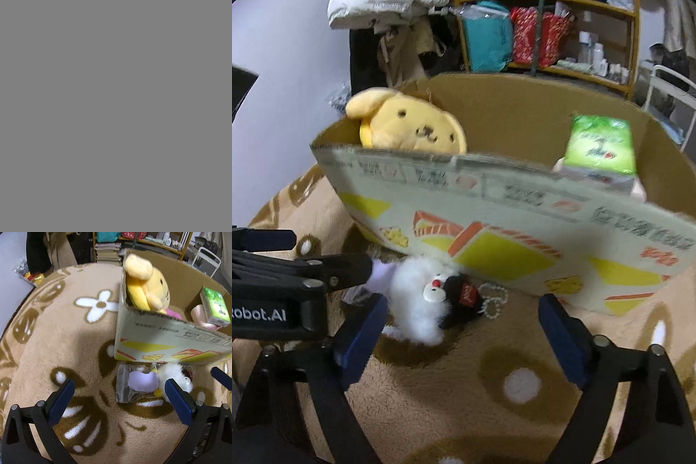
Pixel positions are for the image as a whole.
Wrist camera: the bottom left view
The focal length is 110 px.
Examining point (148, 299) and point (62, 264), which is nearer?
point (148, 299)

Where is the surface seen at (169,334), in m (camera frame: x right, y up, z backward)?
(0.042, 0.011, -0.080)

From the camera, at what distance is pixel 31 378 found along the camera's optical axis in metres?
0.148

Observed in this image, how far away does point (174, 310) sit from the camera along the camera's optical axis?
212 millimetres

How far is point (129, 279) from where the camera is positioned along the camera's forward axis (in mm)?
88

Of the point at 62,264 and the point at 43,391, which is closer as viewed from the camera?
the point at 43,391

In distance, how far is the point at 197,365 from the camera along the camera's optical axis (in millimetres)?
171

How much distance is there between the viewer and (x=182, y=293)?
178 mm

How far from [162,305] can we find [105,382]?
12.6cm

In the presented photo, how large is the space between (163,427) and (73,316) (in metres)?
0.252

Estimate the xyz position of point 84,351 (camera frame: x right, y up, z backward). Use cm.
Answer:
(-4.8, -0.6, -16.7)

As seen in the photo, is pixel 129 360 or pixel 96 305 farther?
pixel 96 305

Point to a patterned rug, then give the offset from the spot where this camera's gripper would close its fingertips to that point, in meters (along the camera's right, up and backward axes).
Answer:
(37,346), offset (-0.153, 0.039, -0.040)

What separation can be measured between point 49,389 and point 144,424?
6.29 inches

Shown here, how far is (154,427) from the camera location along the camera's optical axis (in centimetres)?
13.3

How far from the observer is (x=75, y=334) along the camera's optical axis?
17.8 cm

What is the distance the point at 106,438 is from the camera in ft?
0.414

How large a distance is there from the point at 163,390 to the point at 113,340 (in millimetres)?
106
